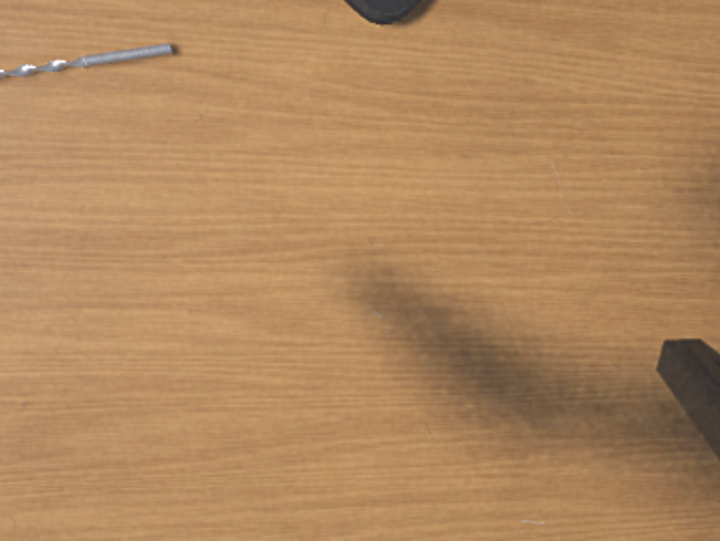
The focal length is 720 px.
More than 400 millimeters between the camera and point (108,44)? True or false?
False
Is point (48,284) at less than 100 millimeters from the camera? True or false?
False
Find which of point (590,449) and point (61,140) lies farther from the camera.
point (590,449)
Checking: how far is point (178,422) from point (590,449)?
It comes to 142 millimeters.
Check whether the distance from the camera to point (178,422) exceeds 400 millimeters. True or false?
False
Give me the range from the camera to point (50,366).
I'd estimate 211 millimeters.
So how far away from us is point (161,69) in this picture?
I'd say 208 millimeters.
Estimate the distance that separates point (108,44) and point (61,140).
The distance is about 31 millimeters.
